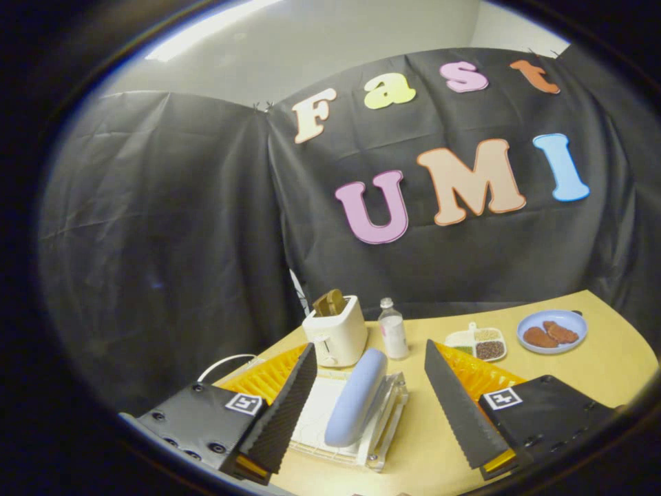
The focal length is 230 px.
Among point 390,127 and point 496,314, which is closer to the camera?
point 496,314

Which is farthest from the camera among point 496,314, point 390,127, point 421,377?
point 390,127

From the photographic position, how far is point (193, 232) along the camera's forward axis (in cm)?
79.0

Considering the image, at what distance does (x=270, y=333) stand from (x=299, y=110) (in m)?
1.31

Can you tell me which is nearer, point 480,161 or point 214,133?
point 480,161

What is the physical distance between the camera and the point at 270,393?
83 millimetres

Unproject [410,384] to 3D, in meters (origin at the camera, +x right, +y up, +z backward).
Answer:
(0.161, -0.350, -0.390)

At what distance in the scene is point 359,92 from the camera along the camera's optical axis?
804mm

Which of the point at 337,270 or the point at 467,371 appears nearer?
the point at 467,371

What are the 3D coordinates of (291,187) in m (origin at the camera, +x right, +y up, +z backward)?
(-0.205, 0.346, -1.096)

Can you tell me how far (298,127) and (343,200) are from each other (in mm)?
550

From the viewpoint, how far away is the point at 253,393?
0.269 feet

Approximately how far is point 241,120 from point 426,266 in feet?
4.27

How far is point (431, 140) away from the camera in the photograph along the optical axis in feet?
2.31

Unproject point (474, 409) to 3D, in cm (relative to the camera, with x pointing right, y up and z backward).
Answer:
(5.2, -7.3, -5.1)

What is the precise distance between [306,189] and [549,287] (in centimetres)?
116.2

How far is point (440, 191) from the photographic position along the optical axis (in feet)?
2.42

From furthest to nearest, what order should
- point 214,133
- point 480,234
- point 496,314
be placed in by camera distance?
point 214,133 > point 480,234 > point 496,314

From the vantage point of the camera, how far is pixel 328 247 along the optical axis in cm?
106.0

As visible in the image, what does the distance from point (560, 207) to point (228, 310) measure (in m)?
1.38

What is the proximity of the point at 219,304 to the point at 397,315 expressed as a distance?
0.70 metres

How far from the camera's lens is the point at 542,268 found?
1.790ft

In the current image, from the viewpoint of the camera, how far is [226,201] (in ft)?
3.05
